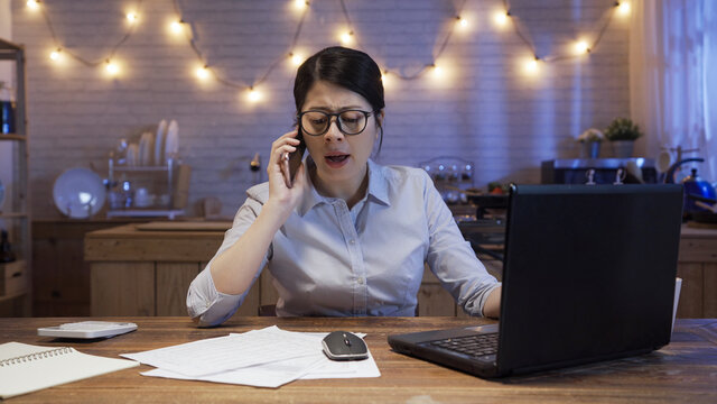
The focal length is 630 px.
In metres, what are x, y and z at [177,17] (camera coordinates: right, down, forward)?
(-1.43, -1.46, 4.95)

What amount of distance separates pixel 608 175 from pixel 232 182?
2.80 metres

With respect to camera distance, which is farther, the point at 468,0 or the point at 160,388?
the point at 468,0

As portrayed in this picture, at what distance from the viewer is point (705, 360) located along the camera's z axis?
102 centimetres

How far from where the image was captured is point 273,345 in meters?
1.11

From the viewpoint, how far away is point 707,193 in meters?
3.20

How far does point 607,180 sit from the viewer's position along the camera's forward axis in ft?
14.2

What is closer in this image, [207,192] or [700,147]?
[700,147]

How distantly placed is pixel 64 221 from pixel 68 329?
3655 millimetres

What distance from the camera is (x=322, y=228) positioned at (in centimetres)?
161

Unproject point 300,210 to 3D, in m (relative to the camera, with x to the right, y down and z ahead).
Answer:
(-0.15, 0.02, 1.63)

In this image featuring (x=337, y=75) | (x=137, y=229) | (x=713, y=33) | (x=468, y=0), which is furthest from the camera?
(x=468, y=0)

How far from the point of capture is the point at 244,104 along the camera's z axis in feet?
16.3

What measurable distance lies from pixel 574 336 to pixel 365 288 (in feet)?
2.39

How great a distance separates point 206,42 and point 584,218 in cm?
455

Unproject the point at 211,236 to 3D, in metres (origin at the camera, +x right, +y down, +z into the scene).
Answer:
(-0.63, 0.15, 2.66)

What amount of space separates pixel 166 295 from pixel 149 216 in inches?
79.7

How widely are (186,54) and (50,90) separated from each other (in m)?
1.12

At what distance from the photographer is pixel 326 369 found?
0.96 metres

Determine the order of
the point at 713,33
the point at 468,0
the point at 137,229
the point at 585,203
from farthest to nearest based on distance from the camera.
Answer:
the point at 468,0
the point at 713,33
the point at 137,229
the point at 585,203

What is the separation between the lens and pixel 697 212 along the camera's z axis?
9.52 ft

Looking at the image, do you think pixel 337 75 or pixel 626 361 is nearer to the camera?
pixel 626 361

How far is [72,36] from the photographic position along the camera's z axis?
196 inches
